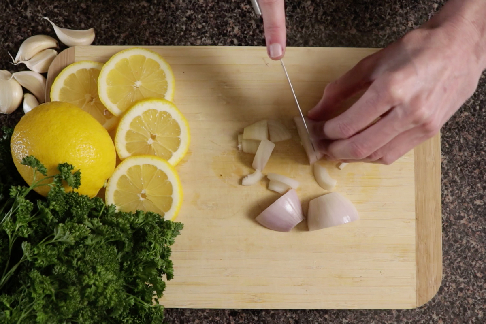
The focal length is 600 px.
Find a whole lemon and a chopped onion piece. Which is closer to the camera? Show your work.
Whole lemon: pixel (65, 145), depth ≈ 42.5 cm
Chopped onion piece: pixel (330, 211), depth ≈ 47.2 cm
Compare the depths: 42.5 < 47.2
Answer: whole lemon
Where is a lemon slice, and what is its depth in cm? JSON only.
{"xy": [134, 79], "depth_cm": 47.9}
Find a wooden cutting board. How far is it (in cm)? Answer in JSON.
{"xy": [231, 206], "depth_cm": 48.3}
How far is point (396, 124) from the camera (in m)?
0.419
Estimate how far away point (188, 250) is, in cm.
47.8
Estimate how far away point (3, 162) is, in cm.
44.9
